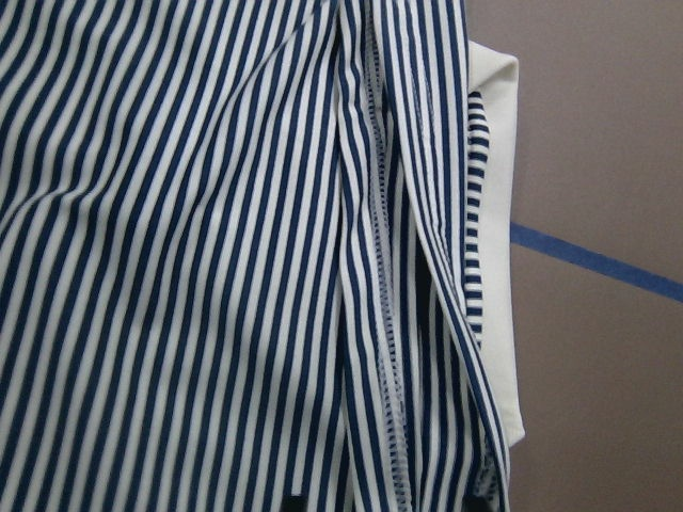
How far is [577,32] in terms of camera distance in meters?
0.271

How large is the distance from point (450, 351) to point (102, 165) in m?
0.142

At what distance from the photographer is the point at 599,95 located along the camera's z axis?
26.5cm

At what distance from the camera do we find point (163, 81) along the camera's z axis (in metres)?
0.184

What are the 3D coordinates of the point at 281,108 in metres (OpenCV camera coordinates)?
(-0.024, -0.058, 0.195)

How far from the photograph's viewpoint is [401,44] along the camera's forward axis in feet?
0.678

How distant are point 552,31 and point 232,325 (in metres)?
0.229

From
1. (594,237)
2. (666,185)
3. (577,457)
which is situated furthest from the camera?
(666,185)

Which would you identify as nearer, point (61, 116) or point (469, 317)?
point (61, 116)

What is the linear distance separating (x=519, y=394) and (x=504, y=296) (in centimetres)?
4.3

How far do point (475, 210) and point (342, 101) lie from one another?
0.236ft

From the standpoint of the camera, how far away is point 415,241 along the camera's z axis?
0.629 feet

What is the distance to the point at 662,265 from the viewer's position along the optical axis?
0.252 m

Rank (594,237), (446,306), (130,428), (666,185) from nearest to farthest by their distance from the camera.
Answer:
(130,428) < (446,306) < (594,237) < (666,185)

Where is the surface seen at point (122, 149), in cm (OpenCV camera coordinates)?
(-7.8, -3.7, 17.4)

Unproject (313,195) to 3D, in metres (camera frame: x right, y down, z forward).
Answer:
(-0.011, -0.022, 0.189)

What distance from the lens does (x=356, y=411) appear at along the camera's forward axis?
173 mm

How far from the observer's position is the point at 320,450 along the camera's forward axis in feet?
0.563

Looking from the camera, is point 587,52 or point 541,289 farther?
point 587,52

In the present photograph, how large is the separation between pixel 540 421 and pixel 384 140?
13.6 cm

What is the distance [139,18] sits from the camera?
7.33 inches

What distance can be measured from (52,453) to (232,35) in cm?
16.1
